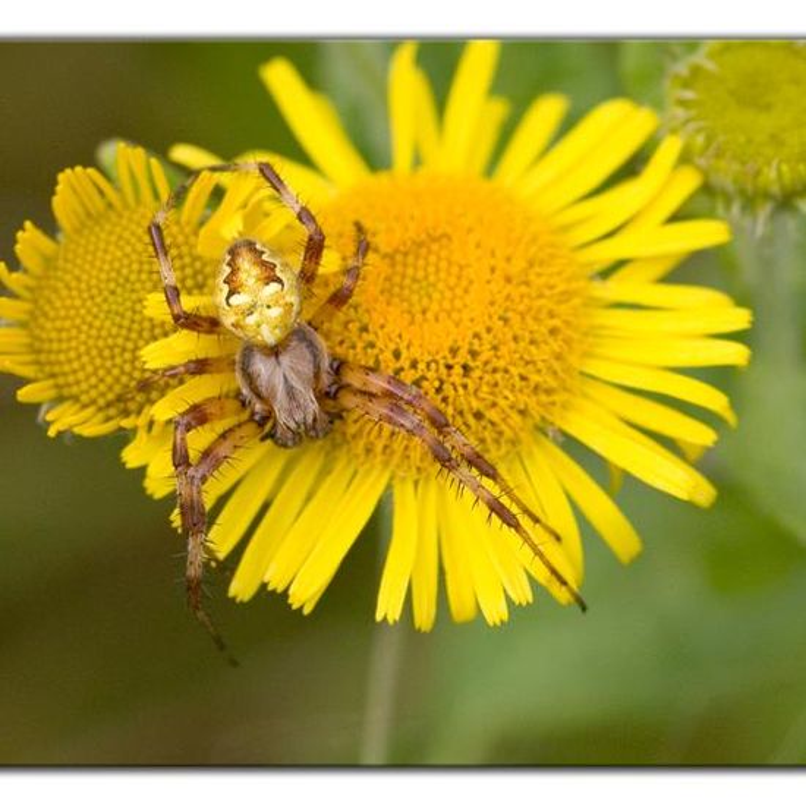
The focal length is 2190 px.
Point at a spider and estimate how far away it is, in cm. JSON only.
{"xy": [302, 381], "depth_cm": 7.5}
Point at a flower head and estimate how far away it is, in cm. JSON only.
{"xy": [474, 337], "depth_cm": 7.5}
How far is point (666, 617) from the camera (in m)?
0.087
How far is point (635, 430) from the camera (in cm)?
7.7
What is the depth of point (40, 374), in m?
0.075
